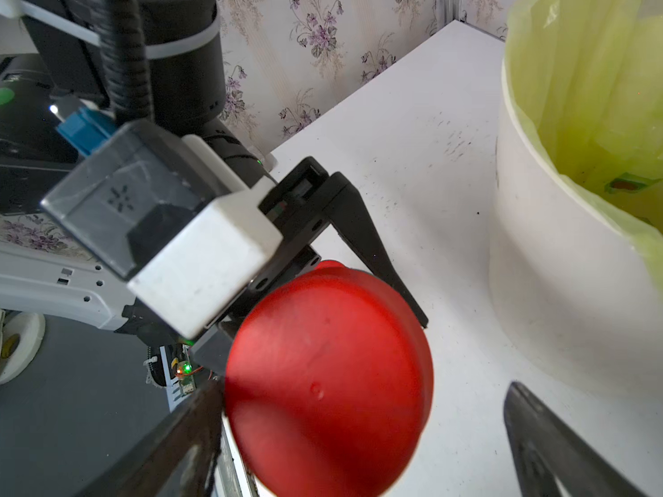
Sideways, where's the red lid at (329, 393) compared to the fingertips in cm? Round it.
Around 1 centimeter to the left.
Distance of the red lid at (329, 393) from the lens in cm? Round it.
Maybe 9 centimeters.
